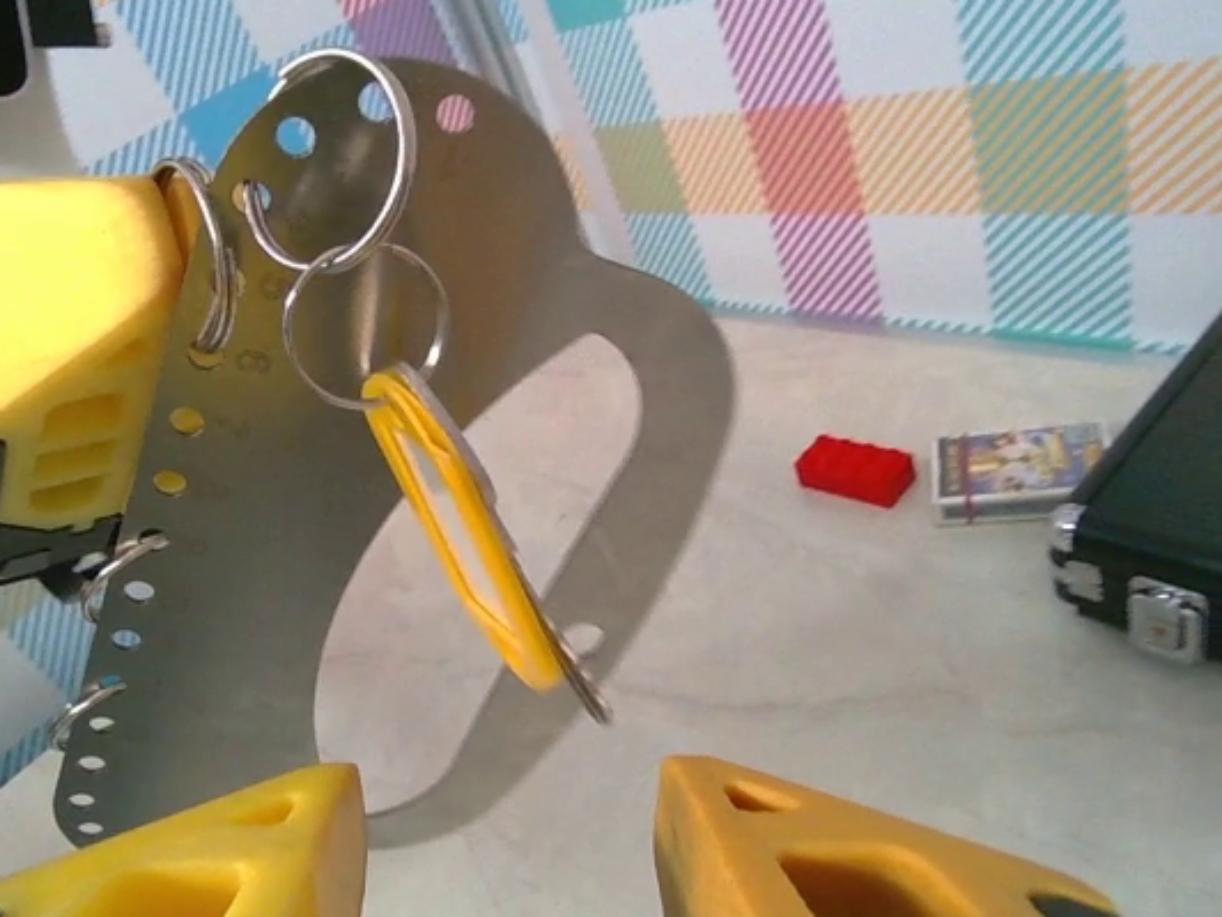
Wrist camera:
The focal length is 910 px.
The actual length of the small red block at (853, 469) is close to 2.7 in.
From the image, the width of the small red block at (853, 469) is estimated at 1.4 in.
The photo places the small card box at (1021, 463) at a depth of 19.5 in.
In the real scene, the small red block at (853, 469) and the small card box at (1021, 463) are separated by 3.5 in, point to point.
